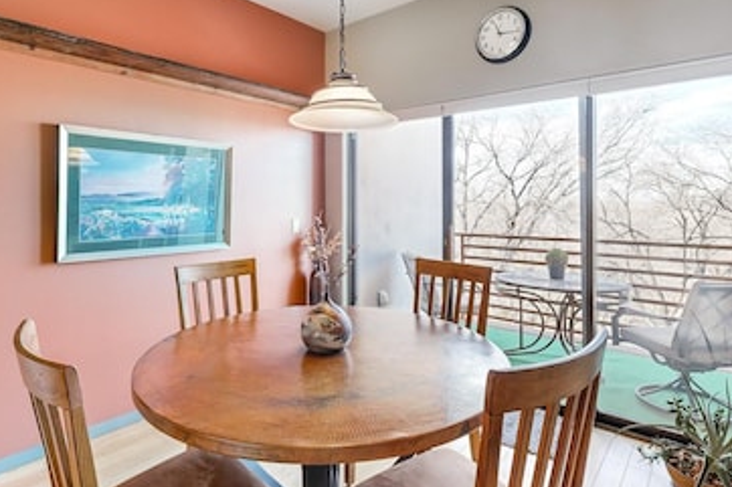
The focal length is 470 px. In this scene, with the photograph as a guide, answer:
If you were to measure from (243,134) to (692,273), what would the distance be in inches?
109

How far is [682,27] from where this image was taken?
105 inches

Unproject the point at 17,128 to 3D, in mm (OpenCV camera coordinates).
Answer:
(-1724, -570, 2013)

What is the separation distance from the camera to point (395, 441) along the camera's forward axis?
112 centimetres

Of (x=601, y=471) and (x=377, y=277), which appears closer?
(x=601, y=471)

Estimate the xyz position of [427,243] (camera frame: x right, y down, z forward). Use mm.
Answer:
(421, -14, 3847)

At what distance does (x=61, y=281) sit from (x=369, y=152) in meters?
2.62

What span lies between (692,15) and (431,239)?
1951 mm

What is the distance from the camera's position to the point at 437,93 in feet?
11.4

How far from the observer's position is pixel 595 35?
2900 millimetres

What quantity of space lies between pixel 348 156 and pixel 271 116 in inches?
31.9

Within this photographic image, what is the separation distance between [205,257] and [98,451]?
1266mm

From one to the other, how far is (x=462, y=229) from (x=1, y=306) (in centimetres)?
302

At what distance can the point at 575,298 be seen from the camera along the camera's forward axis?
3.43 meters

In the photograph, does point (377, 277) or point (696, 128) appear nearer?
point (696, 128)

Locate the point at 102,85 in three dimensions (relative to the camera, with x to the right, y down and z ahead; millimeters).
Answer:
(-1477, -880, 2349)

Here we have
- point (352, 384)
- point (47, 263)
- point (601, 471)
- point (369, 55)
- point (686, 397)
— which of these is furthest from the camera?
point (369, 55)

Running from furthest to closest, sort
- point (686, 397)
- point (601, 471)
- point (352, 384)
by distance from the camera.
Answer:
point (686, 397)
point (601, 471)
point (352, 384)

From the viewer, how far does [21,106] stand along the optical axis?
2.02 metres

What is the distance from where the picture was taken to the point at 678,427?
105 inches

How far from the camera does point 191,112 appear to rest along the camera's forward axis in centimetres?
283

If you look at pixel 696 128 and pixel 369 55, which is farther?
pixel 369 55

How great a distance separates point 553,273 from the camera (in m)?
3.52
